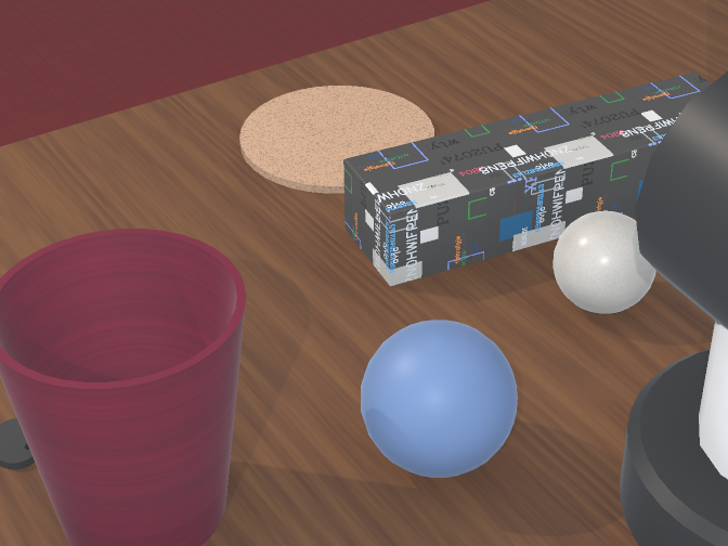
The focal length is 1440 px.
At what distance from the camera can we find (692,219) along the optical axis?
17.16 inches

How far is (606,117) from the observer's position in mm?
658

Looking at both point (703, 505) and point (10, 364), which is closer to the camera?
point (10, 364)

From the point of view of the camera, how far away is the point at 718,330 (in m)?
0.46

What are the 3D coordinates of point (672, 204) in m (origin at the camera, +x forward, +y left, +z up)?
(0.443, -0.095, 0.021)

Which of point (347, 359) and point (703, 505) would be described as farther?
point (347, 359)

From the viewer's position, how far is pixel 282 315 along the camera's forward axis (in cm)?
60.5

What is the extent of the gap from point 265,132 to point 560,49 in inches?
7.24

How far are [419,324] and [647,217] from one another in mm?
99

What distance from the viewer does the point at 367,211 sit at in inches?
24.45

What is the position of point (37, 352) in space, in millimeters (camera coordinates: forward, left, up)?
(491, 111, -27)

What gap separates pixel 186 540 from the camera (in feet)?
1.61

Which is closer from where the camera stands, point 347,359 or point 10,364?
point 10,364

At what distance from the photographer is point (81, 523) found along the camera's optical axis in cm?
48.2

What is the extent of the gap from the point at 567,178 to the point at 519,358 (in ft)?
0.31

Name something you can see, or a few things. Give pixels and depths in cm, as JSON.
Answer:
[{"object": "ball", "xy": [602, 263], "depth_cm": 57.6}, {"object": "cup", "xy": [137, 429], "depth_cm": 44.3}, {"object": "coaster", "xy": [326, 133], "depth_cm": 71.6}]

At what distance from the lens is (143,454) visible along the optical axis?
0.45 m

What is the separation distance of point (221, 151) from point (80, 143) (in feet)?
0.23
